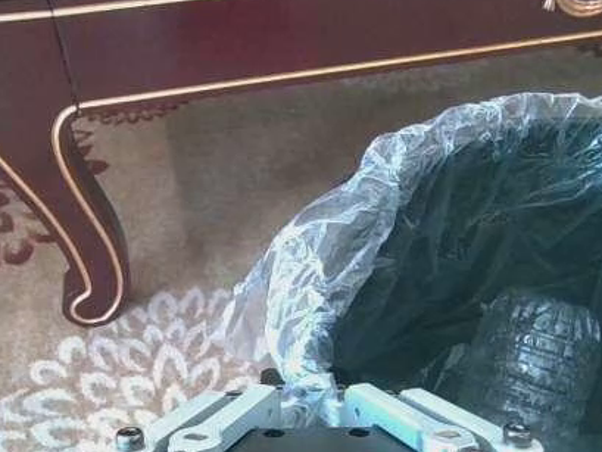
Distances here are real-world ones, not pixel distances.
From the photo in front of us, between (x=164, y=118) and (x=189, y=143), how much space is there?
113mm

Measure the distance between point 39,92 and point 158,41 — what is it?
0.407 ft

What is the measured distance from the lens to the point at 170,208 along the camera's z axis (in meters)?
0.95

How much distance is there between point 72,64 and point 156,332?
0.36m

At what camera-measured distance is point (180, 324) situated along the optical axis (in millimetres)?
762

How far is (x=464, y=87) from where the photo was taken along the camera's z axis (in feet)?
4.17

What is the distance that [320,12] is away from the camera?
0.58 metres

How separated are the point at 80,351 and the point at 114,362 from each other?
2.04 inches

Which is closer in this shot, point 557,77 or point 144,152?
point 144,152

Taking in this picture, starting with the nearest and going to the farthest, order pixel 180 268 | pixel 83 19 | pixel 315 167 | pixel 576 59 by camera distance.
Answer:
1. pixel 83 19
2. pixel 180 268
3. pixel 315 167
4. pixel 576 59

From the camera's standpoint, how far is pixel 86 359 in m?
0.72

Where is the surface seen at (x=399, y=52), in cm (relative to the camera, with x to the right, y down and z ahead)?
(10.5, -18.5, 63.0)

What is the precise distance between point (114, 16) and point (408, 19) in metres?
0.29

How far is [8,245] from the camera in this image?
88.2 centimetres

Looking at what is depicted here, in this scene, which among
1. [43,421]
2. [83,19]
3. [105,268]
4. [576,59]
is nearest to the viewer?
[83,19]

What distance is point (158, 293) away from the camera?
0.81m

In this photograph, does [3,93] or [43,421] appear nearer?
[3,93]

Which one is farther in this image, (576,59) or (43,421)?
(576,59)

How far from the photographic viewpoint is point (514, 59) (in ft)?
4.50

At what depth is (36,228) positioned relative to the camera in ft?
2.99

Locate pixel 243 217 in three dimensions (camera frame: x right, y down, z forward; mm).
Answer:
(-92, -13, 935)

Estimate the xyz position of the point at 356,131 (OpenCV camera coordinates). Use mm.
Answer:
(108, -181, 1135)

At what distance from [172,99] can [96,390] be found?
0.36 metres
